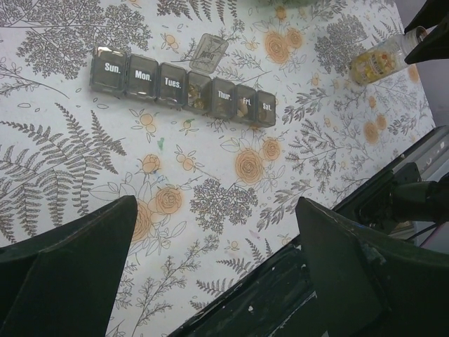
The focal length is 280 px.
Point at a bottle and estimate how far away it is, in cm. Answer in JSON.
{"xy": [384, 60], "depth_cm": 40.2}
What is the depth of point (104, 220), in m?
0.111
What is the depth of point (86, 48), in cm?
25.0
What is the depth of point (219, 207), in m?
0.299
